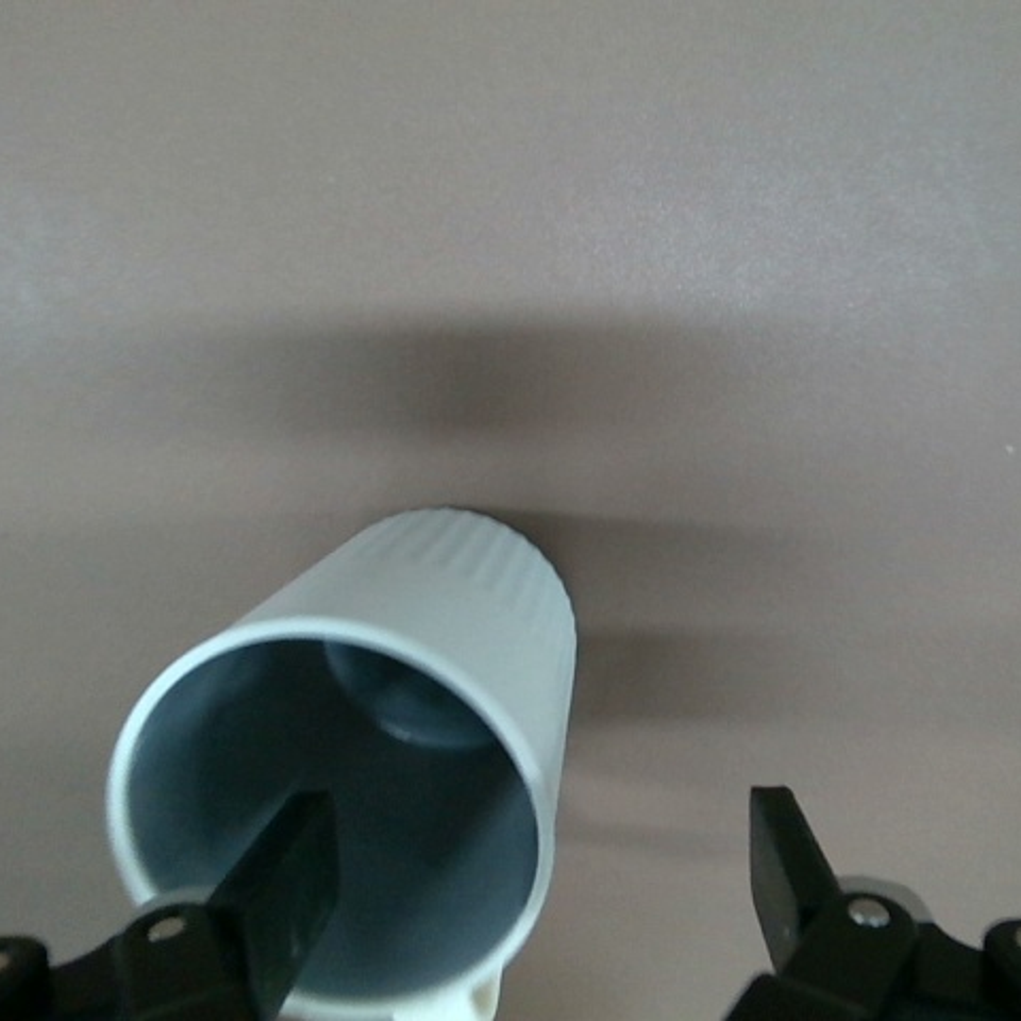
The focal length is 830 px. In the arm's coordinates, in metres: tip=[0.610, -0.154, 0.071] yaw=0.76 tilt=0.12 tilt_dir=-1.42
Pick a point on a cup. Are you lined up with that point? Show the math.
Cup: pixel (400, 681)
Going straight down, the gripper lands at: (542, 813)
Gap right in the picture ~ -0.051 m
Gap up in the picture ~ -0.004 m
Picture right, in the arm's axes = (cos(yaw), sin(yaw)) = (cos(0.76), sin(0.76)) = (0.725, 0.689)
Picture up, in the arm's axes = (-sin(yaw), cos(yaw)) = (-0.689, 0.725)
Move = gap right * picture right + gap up * picture up = -0.051 * (0.725, 0.689) + (-0.004) * (-0.689, 0.725) = (-0.034, -0.038) m
New position = tip + move = (0.610, -0.154) + (-0.034, -0.038) = (0.576, -0.192) m
Distance to move = sqrt((-0.034)**2 + (-0.038)**2) = 0.051 m
Lined up (within 0.02 m)? 0.051 >= 0.02, so no
